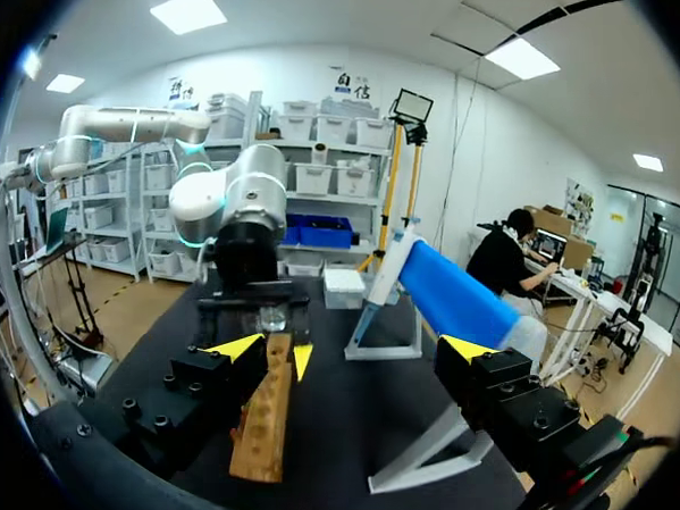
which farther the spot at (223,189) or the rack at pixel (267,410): the spot at (223,189)
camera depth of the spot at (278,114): 81in
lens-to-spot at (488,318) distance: 6in
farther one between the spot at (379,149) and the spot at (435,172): the spot at (435,172)
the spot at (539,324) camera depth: 4in
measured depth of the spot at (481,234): 80in
